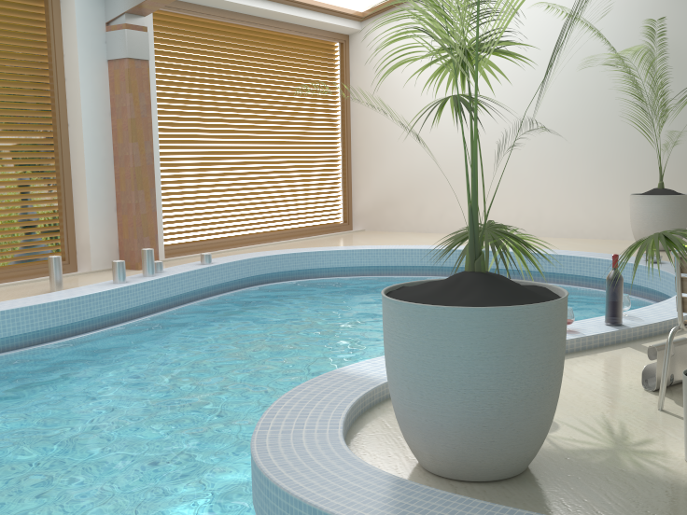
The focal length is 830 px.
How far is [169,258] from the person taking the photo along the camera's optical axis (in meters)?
9.52

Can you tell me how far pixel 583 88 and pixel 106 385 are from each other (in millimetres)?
7967

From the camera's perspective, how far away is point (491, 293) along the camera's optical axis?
2820mm

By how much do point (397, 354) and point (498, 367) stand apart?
1.18 ft

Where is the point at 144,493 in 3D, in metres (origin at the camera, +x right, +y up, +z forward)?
(-0.84, -1.00, 3.47)

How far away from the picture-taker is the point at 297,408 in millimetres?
3502

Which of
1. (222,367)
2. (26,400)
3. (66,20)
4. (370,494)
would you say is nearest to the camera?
(370,494)

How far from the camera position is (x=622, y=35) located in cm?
1057

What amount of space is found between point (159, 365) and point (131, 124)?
3708mm

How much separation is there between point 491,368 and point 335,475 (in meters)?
0.63

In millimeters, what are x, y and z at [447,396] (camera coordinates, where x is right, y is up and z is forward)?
(344, -458, 2729)

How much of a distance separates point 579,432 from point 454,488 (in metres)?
0.80

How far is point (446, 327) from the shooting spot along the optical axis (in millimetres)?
2691

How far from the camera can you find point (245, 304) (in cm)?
803

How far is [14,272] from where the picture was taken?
8090 mm

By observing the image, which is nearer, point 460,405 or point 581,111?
point 460,405

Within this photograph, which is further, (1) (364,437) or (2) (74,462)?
(2) (74,462)

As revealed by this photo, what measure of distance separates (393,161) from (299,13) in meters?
2.63

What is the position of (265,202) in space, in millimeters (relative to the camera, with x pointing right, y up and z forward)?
(-1101, 769, 11696)

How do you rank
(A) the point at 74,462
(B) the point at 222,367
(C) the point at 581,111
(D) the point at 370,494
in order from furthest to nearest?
(C) the point at 581,111, (B) the point at 222,367, (A) the point at 74,462, (D) the point at 370,494

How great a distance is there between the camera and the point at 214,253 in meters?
10.1

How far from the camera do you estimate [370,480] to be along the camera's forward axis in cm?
270
